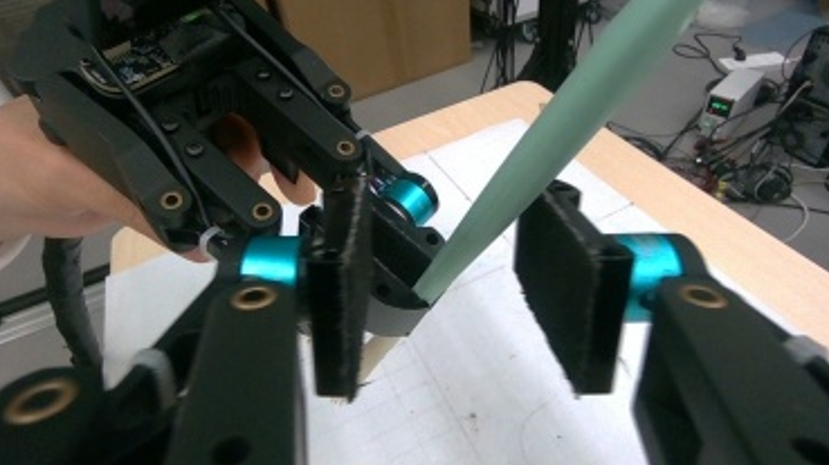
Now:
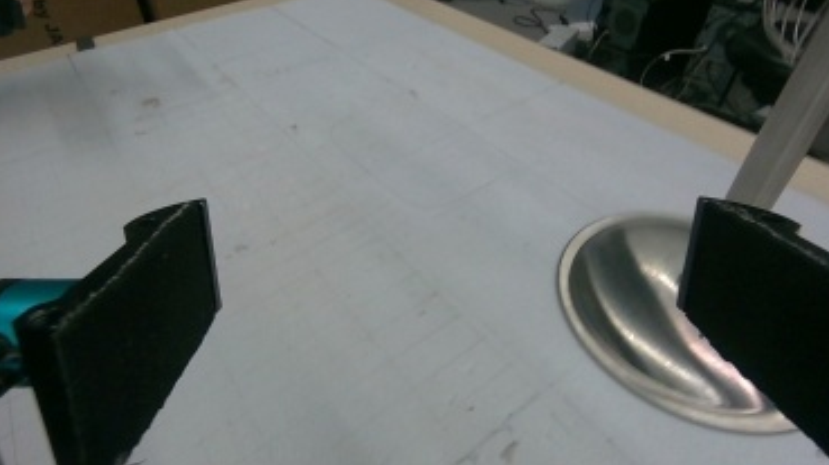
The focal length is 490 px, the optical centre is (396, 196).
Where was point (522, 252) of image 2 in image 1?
out of view
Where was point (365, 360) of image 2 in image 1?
out of view
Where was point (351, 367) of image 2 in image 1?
out of view
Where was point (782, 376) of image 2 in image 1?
on the gripper
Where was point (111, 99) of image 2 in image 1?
hidden
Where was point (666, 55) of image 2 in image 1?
out of view
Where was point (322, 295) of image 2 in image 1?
out of view
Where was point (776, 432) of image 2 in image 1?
out of view
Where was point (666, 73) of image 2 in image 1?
out of view
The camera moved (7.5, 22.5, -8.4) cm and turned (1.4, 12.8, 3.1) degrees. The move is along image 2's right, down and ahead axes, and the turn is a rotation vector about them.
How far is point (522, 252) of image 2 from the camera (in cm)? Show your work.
Same point in image 1: out of view, so can't triangulate
Depth ≈ 31.1 cm
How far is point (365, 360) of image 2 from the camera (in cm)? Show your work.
Same point in image 1: out of view, so can't triangulate
Depth ≈ 25.6 cm
